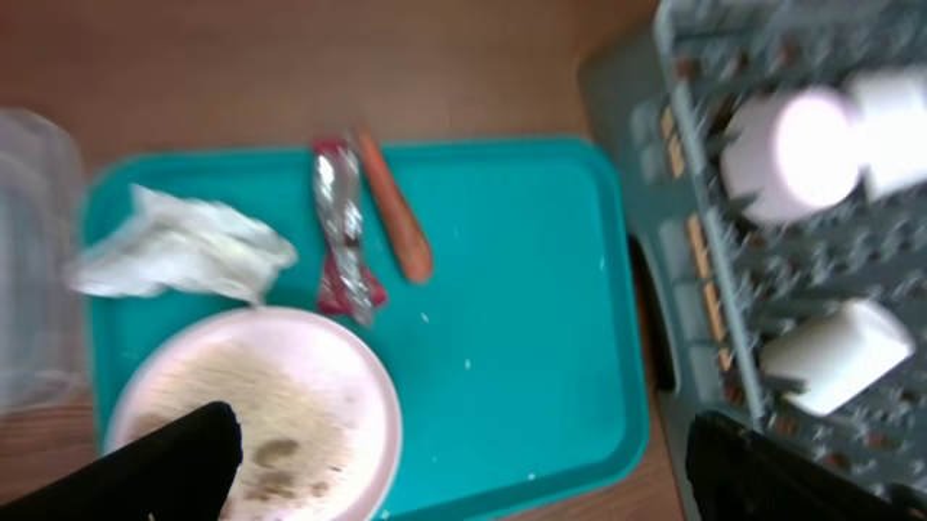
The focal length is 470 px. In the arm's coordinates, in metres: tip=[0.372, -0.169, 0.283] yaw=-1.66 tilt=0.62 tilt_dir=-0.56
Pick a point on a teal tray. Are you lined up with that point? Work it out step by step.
Teal tray: pixel (526, 424)
Going straight down, the gripper lands at: (352, 337)
Error right in the image ≈ 0.148 m
Error up in the image ≈ -0.077 m
Image right, in the arm's axes = (cos(yaw), sin(yaw)) = (cos(-1.66), sin(-1.66)) = (-0.089, -0.996)
Image up, in the arm's axes = (-sin(yaw), cos(yaw)) = (0.996, -0.089)
Move = error right * image right + error up * image up = 0.148 * (-0.089, -0.996) + (-0.077) * (0.996, -0.089) = (-0.090, -0.141) m
New position = tip + move = (0.372, -0.169) + (-0.090, -0.141) = (0.282, -0.310) m
Length of the move = sqrt((-0.090)^2 + (-0.141)^2) = 0.167 m
Lined up (within 0.02 m)? 0.167 >= 0.02, so no
